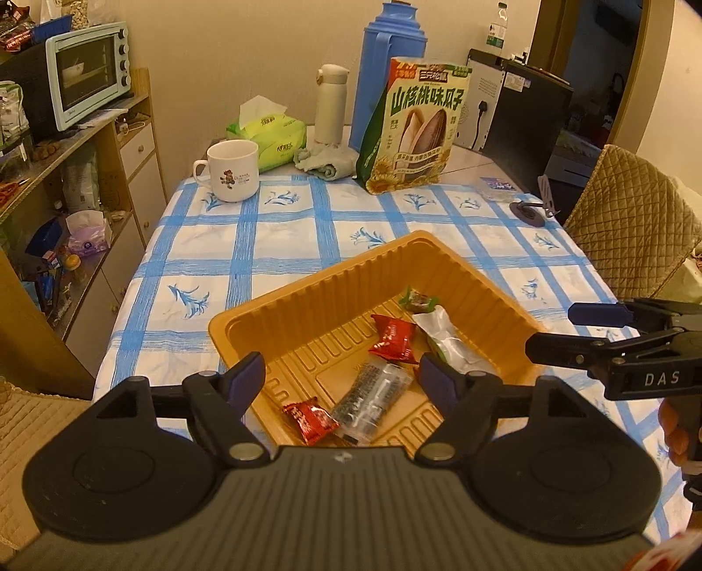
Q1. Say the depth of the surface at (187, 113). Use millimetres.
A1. 1055 millimetres.

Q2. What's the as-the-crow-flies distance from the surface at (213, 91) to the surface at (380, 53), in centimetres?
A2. 82.8 centimetres.

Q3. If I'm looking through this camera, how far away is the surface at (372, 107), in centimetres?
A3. 56.4 centimetres.

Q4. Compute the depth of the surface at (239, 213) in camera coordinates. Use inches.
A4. 19.1 inches.

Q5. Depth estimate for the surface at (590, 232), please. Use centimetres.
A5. 81.4 centimetres.

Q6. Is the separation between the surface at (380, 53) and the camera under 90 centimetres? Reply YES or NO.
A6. YES.

